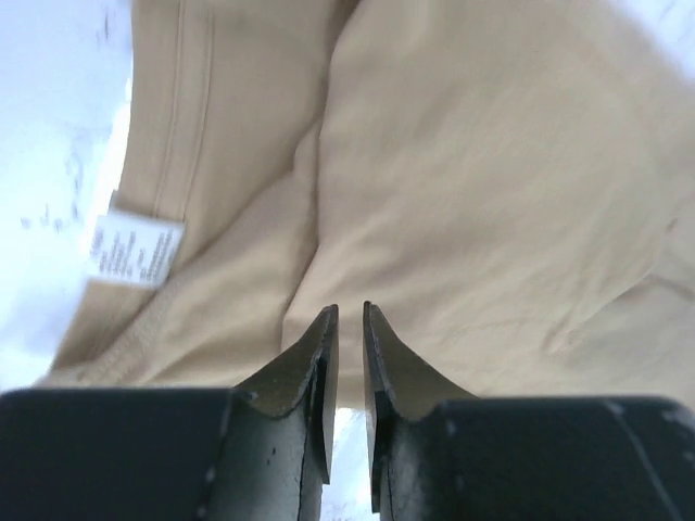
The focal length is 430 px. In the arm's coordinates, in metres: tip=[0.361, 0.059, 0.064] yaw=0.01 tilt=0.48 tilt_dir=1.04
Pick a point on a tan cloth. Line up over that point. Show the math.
Tan cloth: at (485, 181)
Where the gripper would land: (320, 255)
Offset right in the picture ≈ 0.082 m
Offset up in the picture ≈ 0.025 m
Picture right, in the arm's axes = (cos(yaw), sin(yaw)) = (cos(0.01), sin(0.01)) = (1.000, 0.010)
Picture up, in the arm's axes = (-sin(yaw), cos(yaw)) = (-0.010, 1.000)
Move = offset right * picture right + offset up * picture up = 0.082 * (1.000, 0.010) + 0.025 * (-0.010, 1.000) = (0.082, 0.026) m
Goal = tip + move = (0.361, 0.059) + (0.082, 0.026) = (0.443, 0.085) m
Distance to move = sqrt(0.082^2 + 0.026^2) = 0.086 m
Lined up before the move (within 0.02 m)? 0.086 >= 0.02, so no
